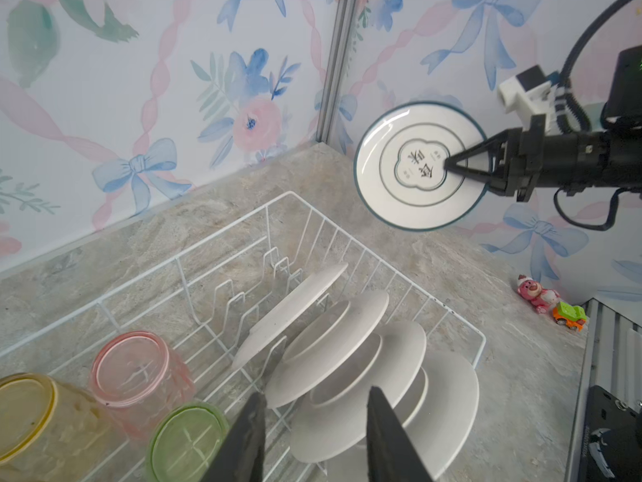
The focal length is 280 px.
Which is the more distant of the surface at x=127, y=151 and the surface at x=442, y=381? surface at x=127, y=151
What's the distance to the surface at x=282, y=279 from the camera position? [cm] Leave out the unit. 47.6
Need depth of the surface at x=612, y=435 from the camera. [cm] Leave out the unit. 37.9
